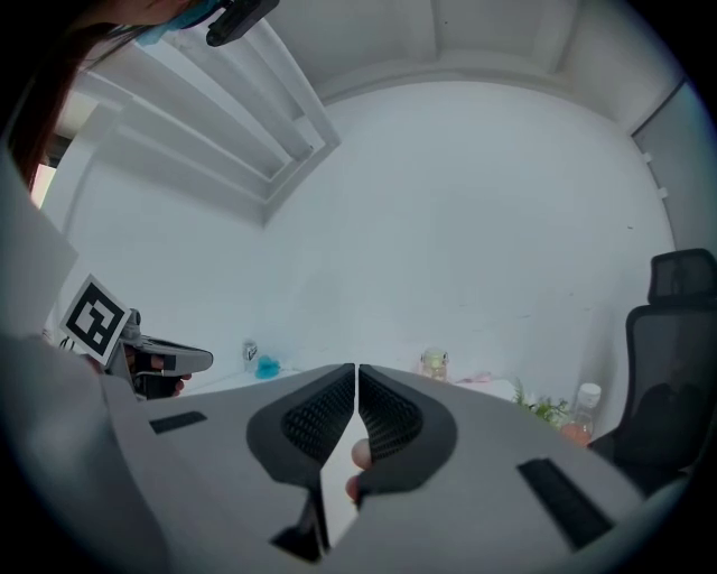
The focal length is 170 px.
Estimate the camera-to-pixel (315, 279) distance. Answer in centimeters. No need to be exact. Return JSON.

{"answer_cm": 79}

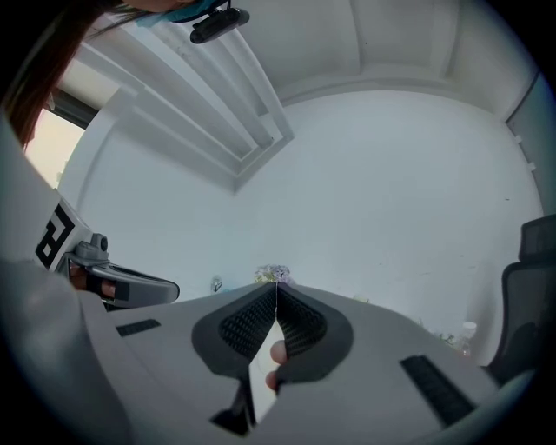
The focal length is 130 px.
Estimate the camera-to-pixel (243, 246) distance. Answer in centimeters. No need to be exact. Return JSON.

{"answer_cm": 92}

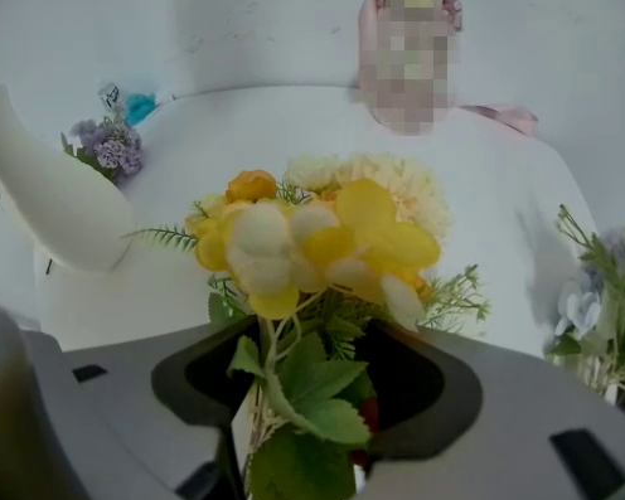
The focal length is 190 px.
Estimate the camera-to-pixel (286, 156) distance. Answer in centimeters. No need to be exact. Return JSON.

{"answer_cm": 19}

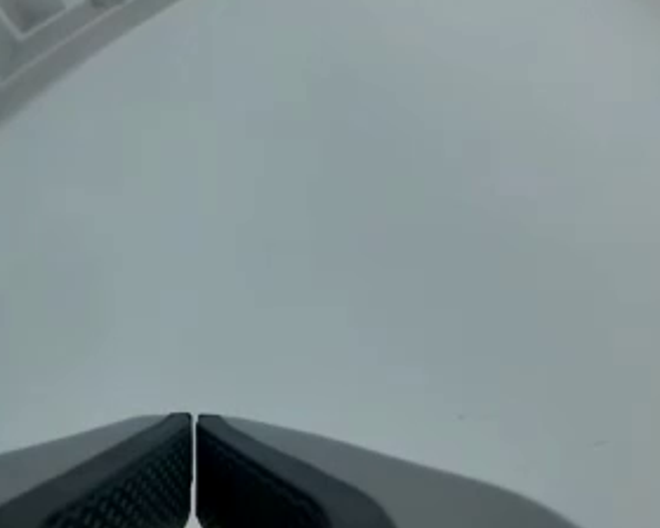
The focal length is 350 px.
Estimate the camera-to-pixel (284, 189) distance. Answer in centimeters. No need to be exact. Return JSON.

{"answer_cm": 59}

